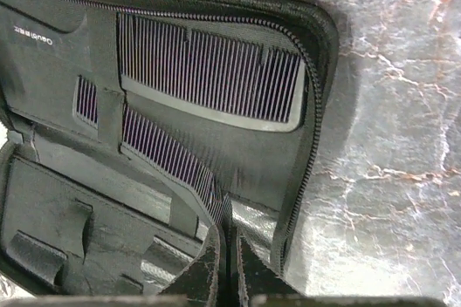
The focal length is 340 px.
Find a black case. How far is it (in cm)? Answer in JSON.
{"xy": [159, 105], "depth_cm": 16.5}
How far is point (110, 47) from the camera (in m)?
0.162
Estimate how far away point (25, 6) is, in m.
0.180
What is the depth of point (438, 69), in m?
0.112
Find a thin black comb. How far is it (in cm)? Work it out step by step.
Pixel: (85, 107)
Edges: (85, 79), (85, 122)
Size in the image = 122 − 79 = 43 px
Actual size ≈ 2.4 cm
Distance = focal length × actual size / size in the image = 340 × 2.4 / 43 = 19.0 cm
